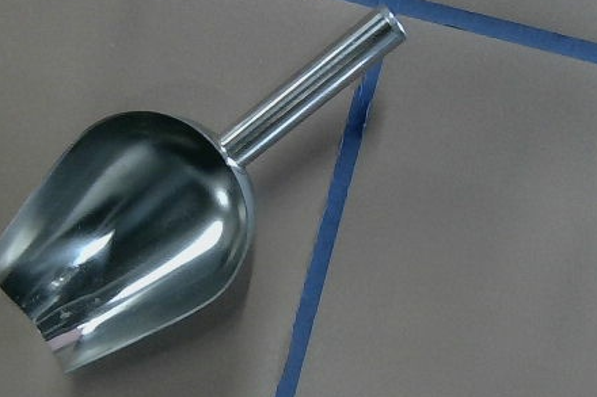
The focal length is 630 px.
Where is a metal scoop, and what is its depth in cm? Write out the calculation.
Location: (135, 233)
Edges: (26, 314), (395, 20)
Span in the image = √((395 - 26)² + (314 - 20)²) = 472 px
Physical span ≈ 23.0 cm
Distance = focal length × physical span / span in the image = 630 × 23.0 / 472 = 30.7 cm
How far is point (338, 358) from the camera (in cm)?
32.6
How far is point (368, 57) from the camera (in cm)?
26.8
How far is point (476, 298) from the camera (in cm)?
32.3
